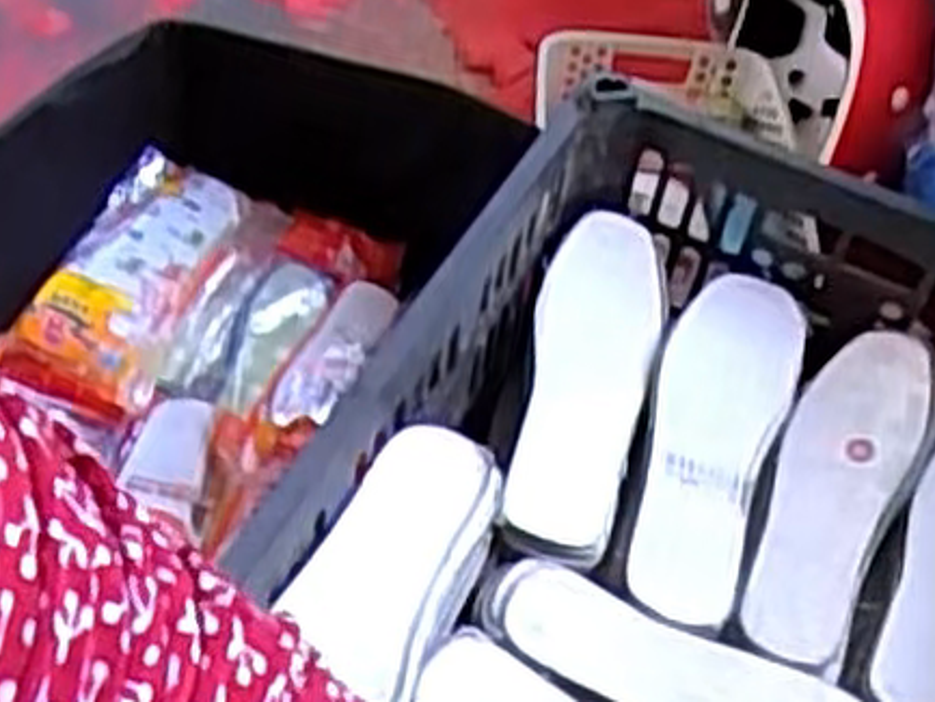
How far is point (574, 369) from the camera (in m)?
0.817
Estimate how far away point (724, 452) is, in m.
0.806
